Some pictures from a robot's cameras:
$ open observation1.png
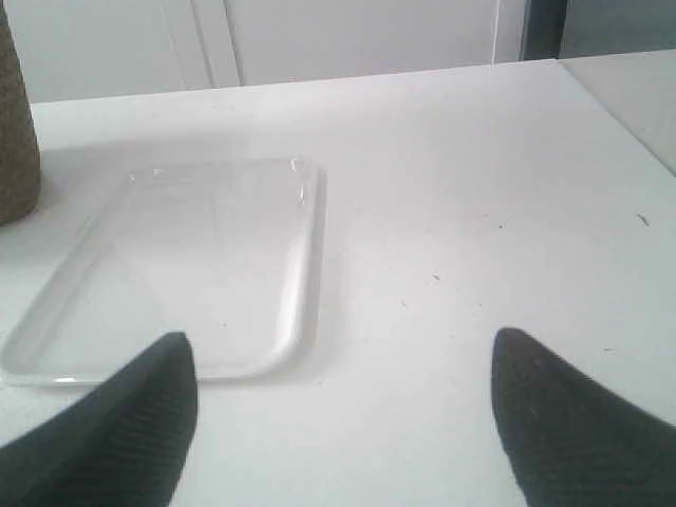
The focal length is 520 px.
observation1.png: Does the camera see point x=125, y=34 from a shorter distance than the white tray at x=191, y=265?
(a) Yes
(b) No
b
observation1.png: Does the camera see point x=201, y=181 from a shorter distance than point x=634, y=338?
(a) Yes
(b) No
b
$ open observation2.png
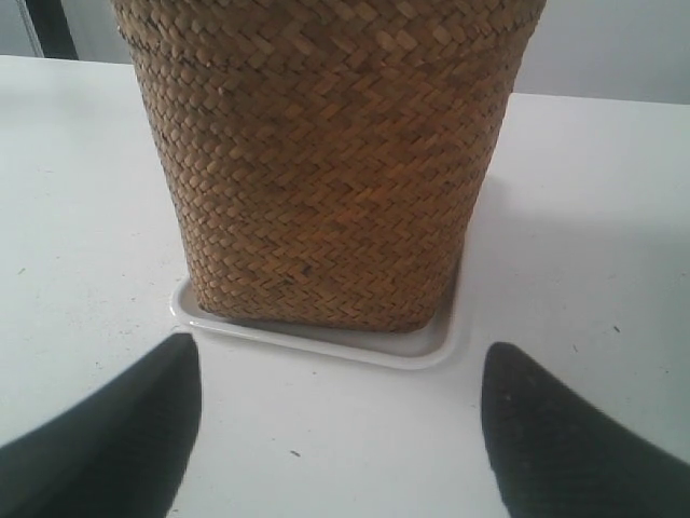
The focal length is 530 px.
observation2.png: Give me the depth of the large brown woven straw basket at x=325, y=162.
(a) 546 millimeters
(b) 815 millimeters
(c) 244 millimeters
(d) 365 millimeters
c
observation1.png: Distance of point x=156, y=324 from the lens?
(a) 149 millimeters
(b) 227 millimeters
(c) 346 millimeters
c
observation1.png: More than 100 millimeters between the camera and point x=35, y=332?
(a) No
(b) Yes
b
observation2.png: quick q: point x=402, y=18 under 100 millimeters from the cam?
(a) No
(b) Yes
a
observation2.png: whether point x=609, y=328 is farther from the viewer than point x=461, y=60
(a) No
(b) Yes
b
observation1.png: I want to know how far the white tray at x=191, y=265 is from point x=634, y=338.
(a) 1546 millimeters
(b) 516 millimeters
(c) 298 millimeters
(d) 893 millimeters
c
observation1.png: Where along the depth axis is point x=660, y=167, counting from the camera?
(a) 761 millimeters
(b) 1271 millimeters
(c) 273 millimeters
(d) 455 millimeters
d
